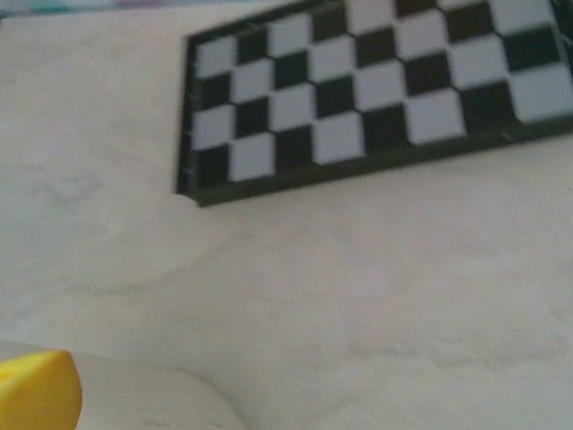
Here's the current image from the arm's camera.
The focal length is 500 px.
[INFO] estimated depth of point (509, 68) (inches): 14.3
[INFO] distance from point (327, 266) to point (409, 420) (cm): 13.2
